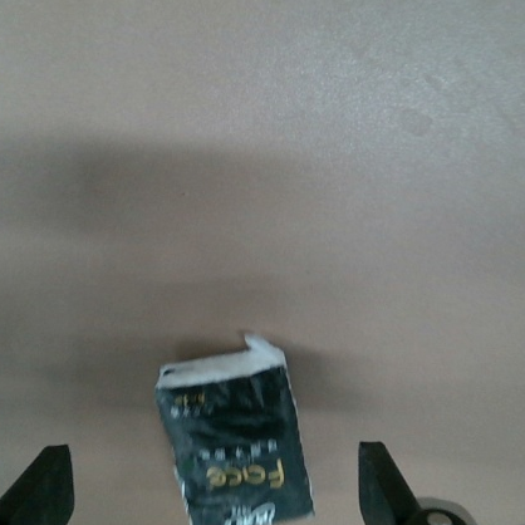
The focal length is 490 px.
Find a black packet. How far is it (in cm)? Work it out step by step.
Location: (235, 456)
Opposite edges: (173, 453), (298, 420)
Apparent size = sqrt((298 - 173)^2 + (453 - 420)^2) = 129 px
Physical size ≈ 5.0 cm
Depth = focal length * physical size / apparent size = 490 * 5.0 / 129 = 19.0 cm
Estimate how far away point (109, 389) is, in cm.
21.5
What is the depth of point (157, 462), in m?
0.225
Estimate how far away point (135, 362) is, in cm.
21.1
